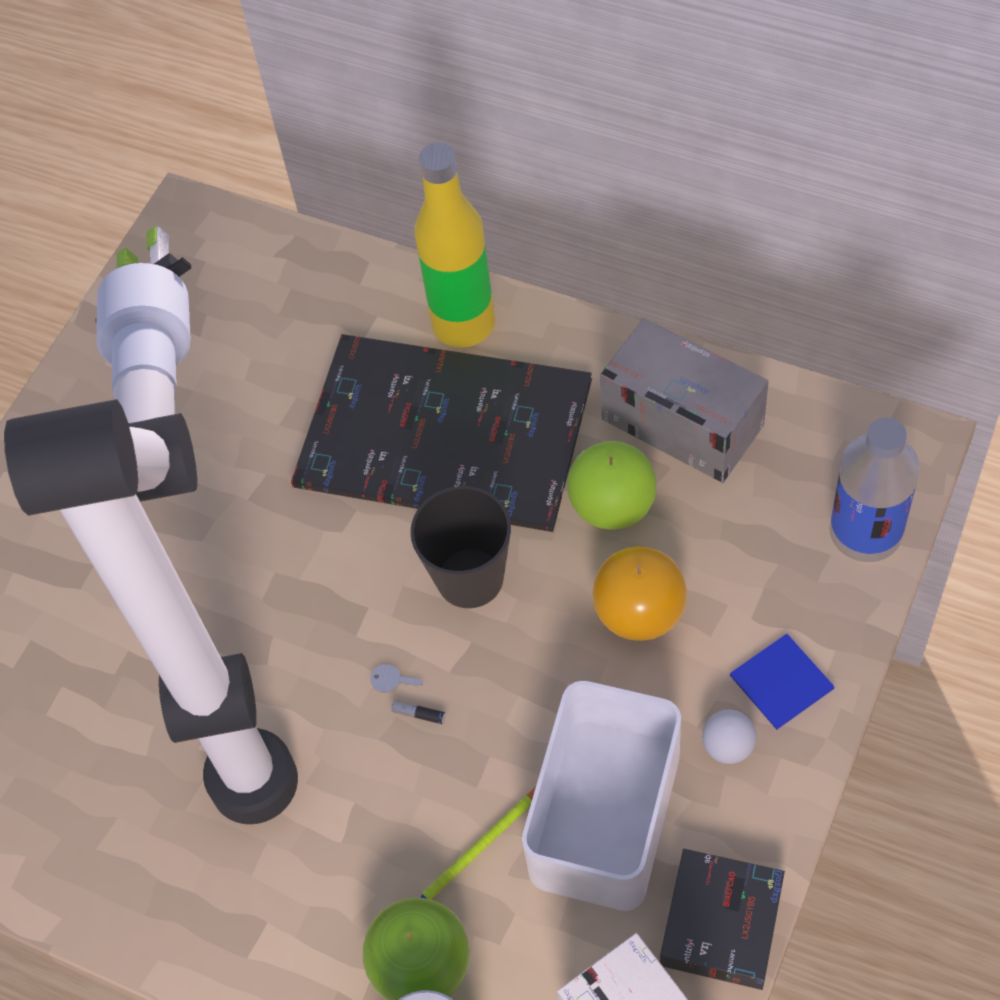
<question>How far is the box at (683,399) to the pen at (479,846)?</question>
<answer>42 cm</answer>
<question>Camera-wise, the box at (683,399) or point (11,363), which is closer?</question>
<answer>The box at (683,399)</answer>
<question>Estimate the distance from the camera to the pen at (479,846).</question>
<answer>137 cm</answer>
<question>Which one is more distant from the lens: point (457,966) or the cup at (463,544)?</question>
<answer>The cup at (463,544)</answer>
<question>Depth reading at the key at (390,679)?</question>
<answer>146 cm</answer>
